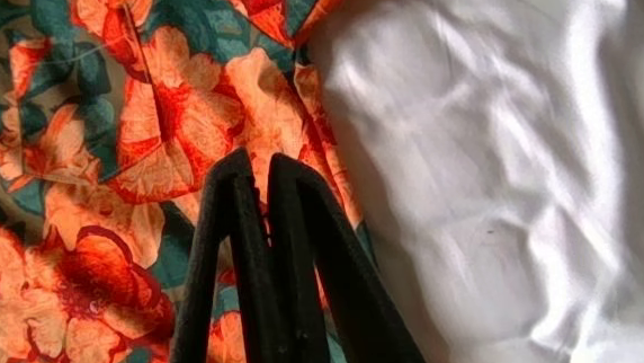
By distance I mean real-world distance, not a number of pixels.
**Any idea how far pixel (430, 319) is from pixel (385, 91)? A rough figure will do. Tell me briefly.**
Just about 124 mm.

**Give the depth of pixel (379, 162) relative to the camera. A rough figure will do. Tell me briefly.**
402 mm or so.

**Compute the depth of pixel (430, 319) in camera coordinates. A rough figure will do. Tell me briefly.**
Around 387 mm.

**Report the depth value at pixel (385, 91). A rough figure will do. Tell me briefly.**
The depth is 407 mm.

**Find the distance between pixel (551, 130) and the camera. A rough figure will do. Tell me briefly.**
389 mm or so.

